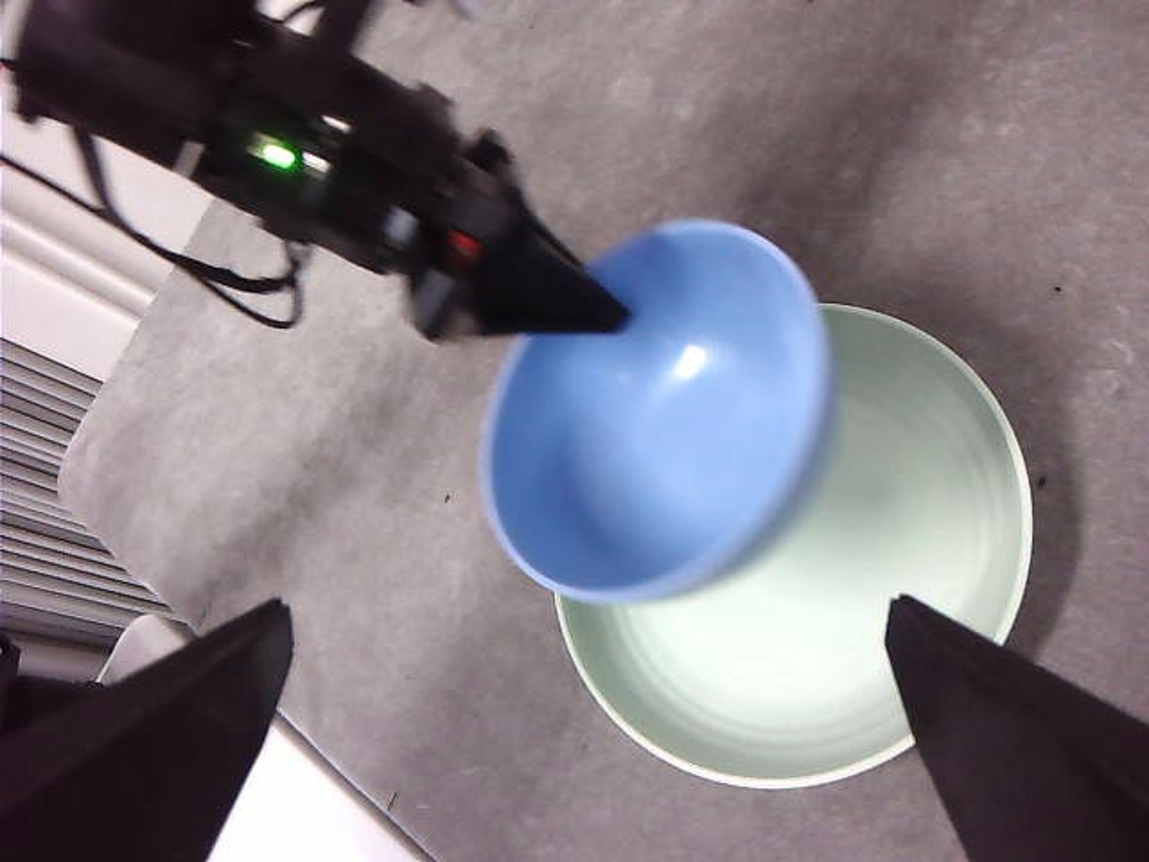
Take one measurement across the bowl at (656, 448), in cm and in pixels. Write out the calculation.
True size ≈ 14.2 cm
Edge pixels: (522, 569), (801, 275)
Size in the image = √((801 - 522)² + (569 - 275)²) = 405 px
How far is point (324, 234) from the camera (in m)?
0.281
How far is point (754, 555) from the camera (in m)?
0.263
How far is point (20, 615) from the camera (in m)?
1.191
